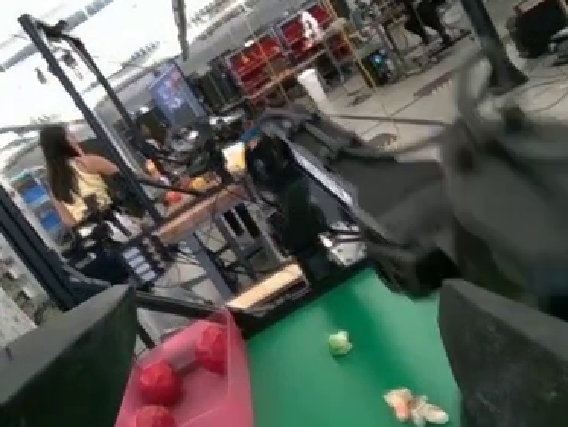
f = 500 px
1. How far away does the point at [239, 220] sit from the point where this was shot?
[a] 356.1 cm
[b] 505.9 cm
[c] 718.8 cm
a
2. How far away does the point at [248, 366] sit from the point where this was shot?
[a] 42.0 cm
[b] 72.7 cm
b
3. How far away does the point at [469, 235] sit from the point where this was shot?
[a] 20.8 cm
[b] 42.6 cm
a
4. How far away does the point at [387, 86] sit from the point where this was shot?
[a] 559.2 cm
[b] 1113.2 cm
a
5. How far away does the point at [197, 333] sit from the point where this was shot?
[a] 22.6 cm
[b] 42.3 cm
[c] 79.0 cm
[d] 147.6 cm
c
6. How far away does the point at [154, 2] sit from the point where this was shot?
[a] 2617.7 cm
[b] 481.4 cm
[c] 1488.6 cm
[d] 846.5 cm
b
